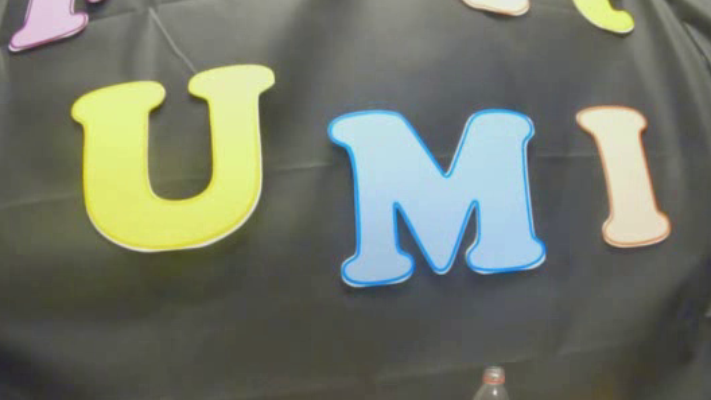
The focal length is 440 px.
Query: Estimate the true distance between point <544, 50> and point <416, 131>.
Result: I get 36.3 cm.
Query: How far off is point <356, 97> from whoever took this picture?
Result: About 72.4 cm.
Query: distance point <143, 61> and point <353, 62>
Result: Somewhere around 37.4 cm.
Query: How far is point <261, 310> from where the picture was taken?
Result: It's about 67.2 cm away.
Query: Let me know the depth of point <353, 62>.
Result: I'd estimate 72.7 cm.
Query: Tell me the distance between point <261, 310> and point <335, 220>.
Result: It comes to 20.9 cm.
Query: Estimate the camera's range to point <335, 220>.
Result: 69.8 cm from the camera.
